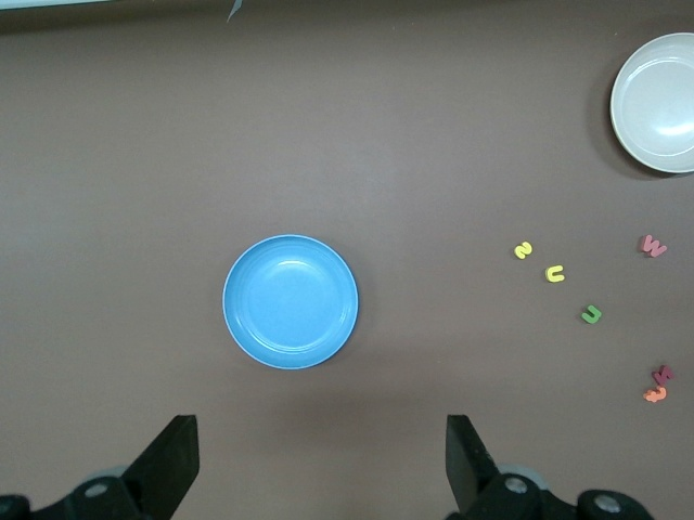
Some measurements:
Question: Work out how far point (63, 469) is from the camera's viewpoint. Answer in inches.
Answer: Approximately 26in.

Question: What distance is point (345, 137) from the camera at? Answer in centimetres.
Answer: Point (345, 137) sits about 63cm away.

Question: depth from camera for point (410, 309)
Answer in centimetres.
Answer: 64cm or so.

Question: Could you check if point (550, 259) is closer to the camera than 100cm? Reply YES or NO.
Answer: YES

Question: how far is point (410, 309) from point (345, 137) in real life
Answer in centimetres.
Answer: My estimate is 28cm.

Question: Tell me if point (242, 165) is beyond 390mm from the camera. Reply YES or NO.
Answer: YES

